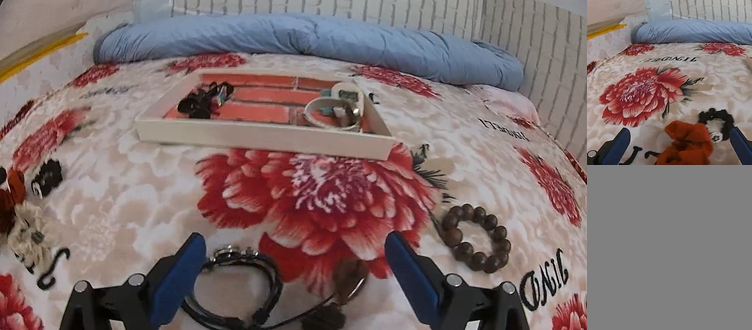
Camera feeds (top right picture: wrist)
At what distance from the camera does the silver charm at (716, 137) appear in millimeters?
163 millimeters
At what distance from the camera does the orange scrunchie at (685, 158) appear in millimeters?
101 millimeters
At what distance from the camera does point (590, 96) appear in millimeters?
357 millimeters
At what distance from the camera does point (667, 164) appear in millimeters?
113 millimeters
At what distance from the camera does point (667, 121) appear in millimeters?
221 millimeters
